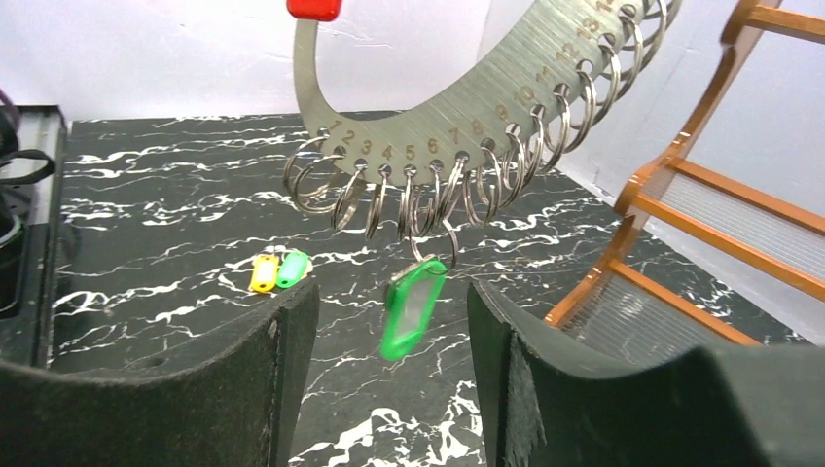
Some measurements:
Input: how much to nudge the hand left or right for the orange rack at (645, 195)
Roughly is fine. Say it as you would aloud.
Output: right nineteen centimetres
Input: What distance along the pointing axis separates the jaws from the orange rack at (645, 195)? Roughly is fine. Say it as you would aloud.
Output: fifteen centimetres
